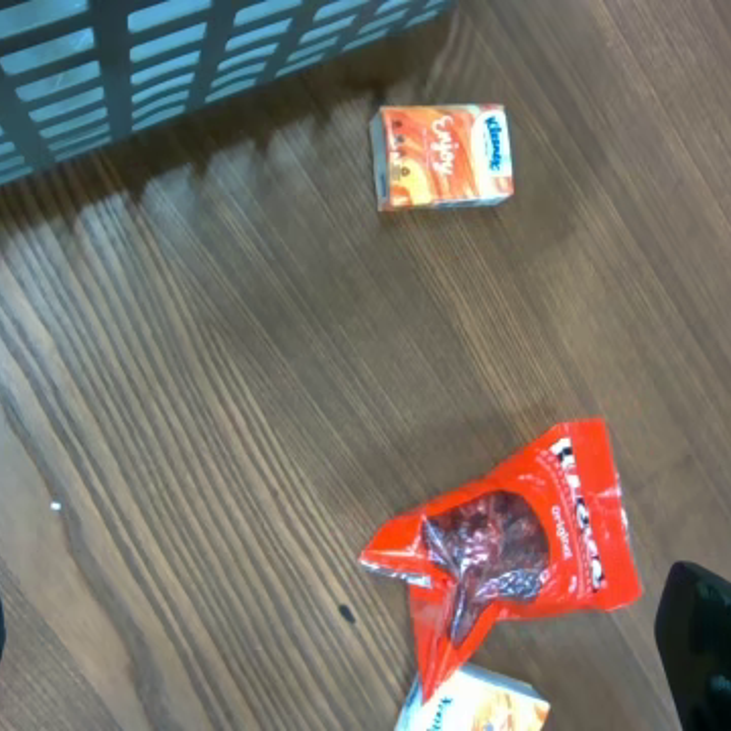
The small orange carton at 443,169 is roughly 7.6 cm across.
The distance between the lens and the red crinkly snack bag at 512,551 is 34.6 cm.
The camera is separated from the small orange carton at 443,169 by 35.7 cm.
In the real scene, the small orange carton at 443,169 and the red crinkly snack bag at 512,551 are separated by 20.7 cm, point to point.
